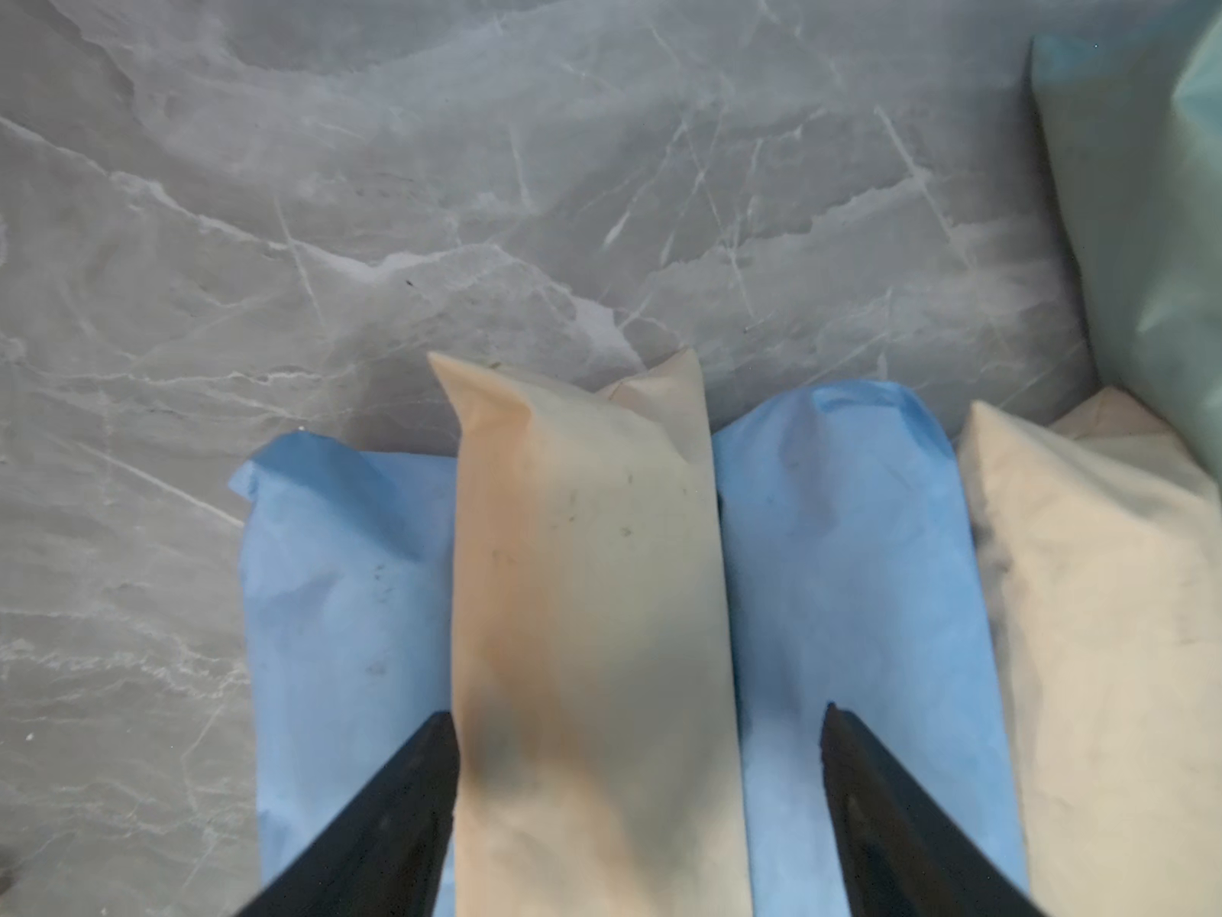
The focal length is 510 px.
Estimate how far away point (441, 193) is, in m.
0.15
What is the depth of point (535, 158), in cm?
14.9
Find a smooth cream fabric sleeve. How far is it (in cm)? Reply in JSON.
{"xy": [599, 810], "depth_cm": 9.3}
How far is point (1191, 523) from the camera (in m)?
0.10
